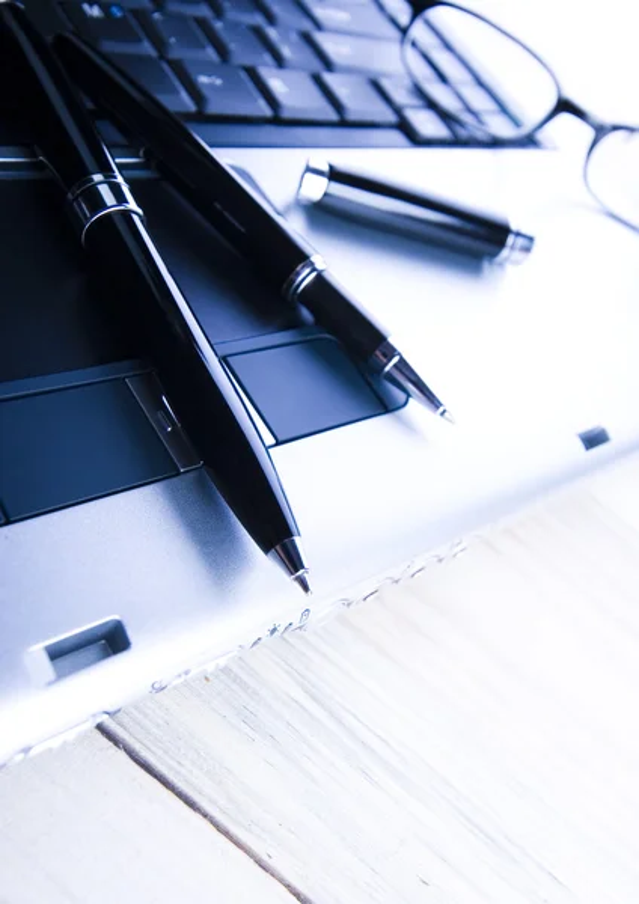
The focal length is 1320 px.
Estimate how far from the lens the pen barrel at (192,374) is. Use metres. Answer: 0.232 metres
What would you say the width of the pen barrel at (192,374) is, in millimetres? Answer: 10 millimetres
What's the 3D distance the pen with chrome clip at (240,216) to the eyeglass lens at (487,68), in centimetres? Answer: 13.1 centimetres
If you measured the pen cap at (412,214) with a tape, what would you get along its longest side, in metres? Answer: 0.052 metres
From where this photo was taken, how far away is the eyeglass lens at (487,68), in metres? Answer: 0.366 metres
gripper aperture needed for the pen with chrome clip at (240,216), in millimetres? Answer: 11 millimetres
